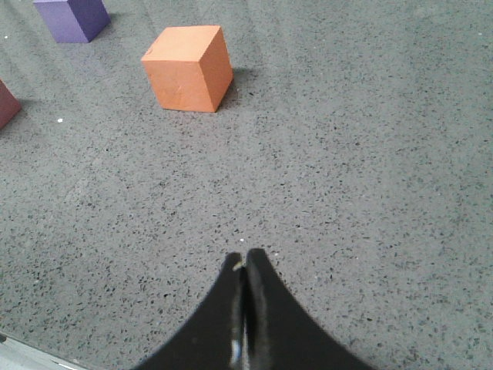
If the purple cube at pixel column 74, row 21 is ranked as more distant from the camera than the orange cube at pixel column 187, row 65, is that ranking wrong or correct? correct
Panning a tight window horizontally from the purple cube at pixel column 74, row 21 toward the orange cube at pixel column 187, row 65: is that a pan to the left or right? right
Held up as a printed transparency and seen from its reverse side, which side of the purple cube at pixel column 74, row 21 would the orange cube at pixel column 187, row 65 be on, left or right? left
